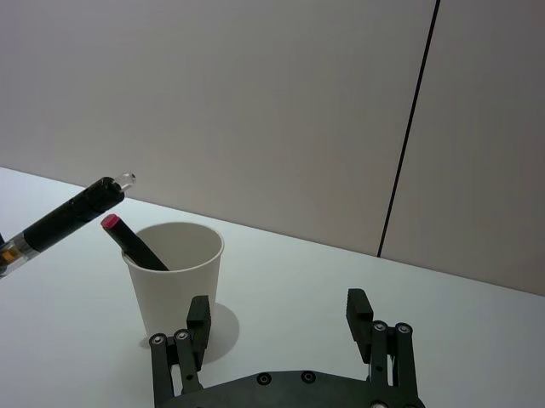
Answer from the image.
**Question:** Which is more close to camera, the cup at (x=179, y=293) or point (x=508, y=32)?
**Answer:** cup at (x=179, y=293)

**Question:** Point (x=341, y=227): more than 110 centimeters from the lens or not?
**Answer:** No.

